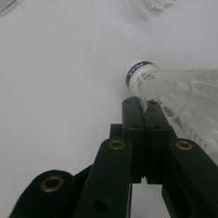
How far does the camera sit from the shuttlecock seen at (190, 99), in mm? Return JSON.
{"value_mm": 121}
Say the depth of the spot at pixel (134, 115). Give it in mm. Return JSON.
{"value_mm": 91}
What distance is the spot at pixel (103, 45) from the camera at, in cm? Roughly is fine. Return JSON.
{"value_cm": 18}
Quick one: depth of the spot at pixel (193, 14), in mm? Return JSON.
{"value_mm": 169}
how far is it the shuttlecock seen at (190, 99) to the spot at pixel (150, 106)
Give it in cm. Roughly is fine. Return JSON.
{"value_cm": 4}
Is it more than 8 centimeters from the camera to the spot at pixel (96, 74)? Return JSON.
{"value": true}
